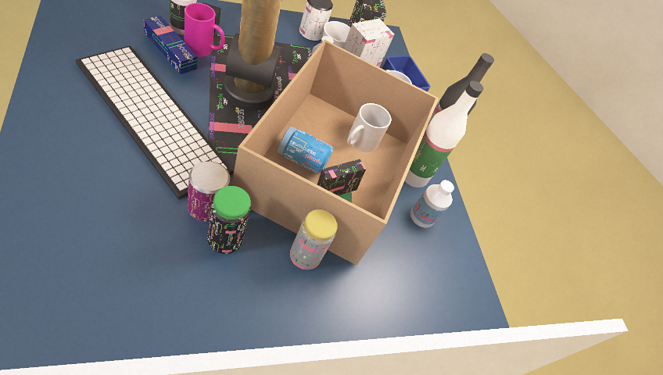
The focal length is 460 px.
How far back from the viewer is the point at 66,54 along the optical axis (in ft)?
3.49

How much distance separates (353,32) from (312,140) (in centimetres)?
34.5

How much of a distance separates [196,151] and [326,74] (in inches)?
14.78

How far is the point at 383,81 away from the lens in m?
1.09

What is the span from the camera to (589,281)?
203.0 cm

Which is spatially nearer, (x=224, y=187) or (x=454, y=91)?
(x=224, y=187)

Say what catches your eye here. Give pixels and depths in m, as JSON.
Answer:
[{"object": "jar", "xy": [228, 219], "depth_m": 0.786}, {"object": "bottle", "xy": [442, 137], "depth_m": 0.984}, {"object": "keyboard", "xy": [150, 116], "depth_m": 1.008}, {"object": "can", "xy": [315, 19], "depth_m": 1.278}]

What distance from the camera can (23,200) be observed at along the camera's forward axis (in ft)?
2.77

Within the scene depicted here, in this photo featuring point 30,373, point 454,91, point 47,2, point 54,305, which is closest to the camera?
point 30,373

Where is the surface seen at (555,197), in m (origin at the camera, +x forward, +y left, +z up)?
(2.285, -1.110, -0.048)

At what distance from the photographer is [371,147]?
113.0 cm

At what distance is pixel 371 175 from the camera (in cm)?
110.3

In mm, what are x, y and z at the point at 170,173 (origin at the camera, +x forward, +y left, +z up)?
(939, 329, 29)

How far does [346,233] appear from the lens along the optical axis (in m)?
0.89

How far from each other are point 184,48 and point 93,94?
0.778 feet

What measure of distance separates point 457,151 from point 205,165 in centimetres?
166.4

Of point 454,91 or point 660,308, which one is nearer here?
point 454,91

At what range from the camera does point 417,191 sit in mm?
1119
